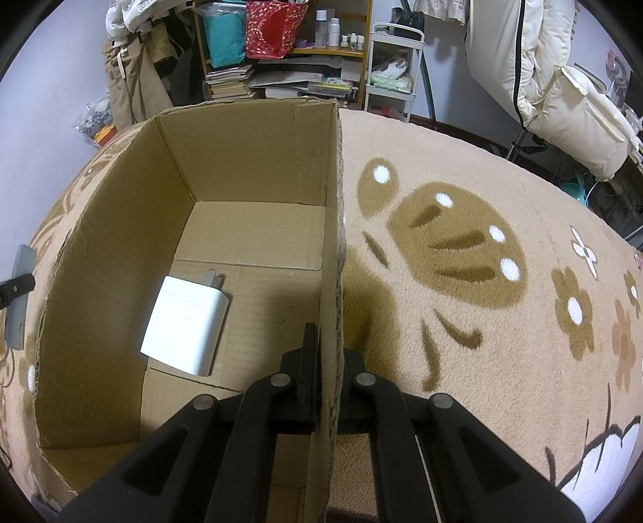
Based on this photo, what's the distance between the box at pixel (121,250) and the spot at pixel (272,110)? Give it in cm. No need to be exact.
14
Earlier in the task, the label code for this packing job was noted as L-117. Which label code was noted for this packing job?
The label code noted was L-117.
How far is the box at pixel (121,250) from where the picture was taken? Give it in cm. No need to be exact.
13
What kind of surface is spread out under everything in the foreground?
A beige blanket with a brown floral pattern
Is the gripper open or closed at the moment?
It looks closed on the carton's wall
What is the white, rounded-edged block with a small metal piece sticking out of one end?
It looks like a white power adapter or charger.
